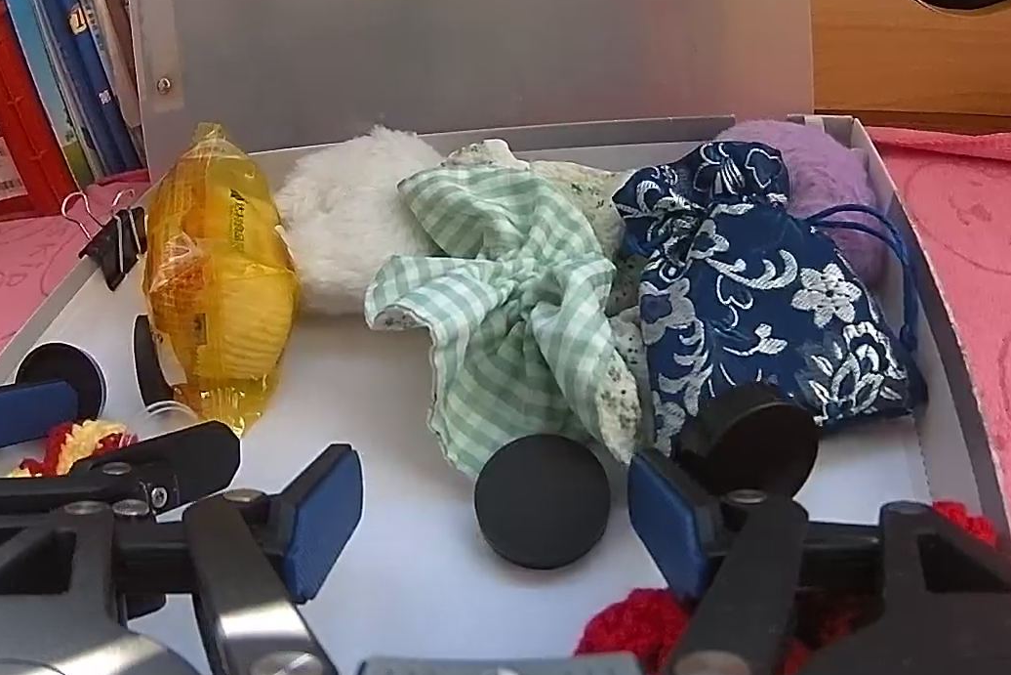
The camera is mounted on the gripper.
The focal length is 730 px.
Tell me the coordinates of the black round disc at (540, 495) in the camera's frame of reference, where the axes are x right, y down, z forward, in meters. (0.009, 0.051, 0.172)
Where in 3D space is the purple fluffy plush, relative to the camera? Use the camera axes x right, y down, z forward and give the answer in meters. (0.105, -0.036, 0.217)
